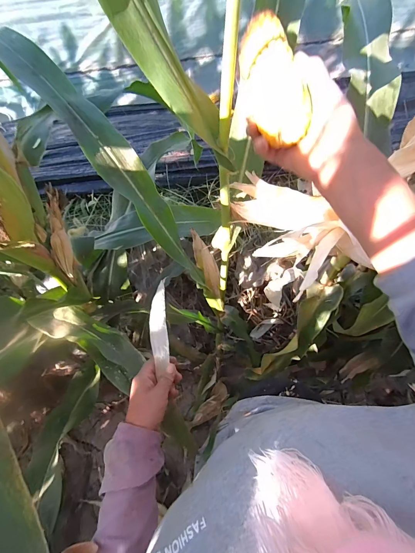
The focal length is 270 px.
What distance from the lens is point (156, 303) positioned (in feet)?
1.609

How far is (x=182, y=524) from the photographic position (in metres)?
0.248

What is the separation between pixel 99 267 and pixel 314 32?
7.009 feet

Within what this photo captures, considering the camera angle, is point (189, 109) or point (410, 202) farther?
point (189, 109)

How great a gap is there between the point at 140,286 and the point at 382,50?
1034 mm

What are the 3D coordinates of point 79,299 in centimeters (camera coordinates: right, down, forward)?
(-25.9, 4.7, 54.2)

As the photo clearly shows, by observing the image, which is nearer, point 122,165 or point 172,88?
point 172,88

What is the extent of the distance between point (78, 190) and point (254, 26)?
897mm

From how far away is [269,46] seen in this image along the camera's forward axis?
285mm

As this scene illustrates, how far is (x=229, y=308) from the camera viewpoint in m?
0.791

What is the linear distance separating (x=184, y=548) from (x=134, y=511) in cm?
12.2

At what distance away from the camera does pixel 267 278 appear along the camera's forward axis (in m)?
1.146

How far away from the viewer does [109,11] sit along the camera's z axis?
0.746 feet

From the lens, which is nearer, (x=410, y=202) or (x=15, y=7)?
(x=410, y=202)

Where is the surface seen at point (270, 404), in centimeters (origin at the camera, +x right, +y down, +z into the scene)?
(11.2, 22.8, 47.9)

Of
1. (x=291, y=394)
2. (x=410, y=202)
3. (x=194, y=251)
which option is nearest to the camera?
(x=410, y=202)

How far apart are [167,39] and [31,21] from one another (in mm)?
2080

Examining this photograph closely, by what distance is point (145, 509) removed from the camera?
32.4 centimetres

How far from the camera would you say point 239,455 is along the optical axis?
11.01 inches

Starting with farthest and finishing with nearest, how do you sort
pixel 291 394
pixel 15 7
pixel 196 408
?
pixel 15 7
pixel 196 408
pixel 291 394

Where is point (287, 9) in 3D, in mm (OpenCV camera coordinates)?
(116, -385, 386)

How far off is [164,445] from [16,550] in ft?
1.201

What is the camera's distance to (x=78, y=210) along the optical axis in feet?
3.177
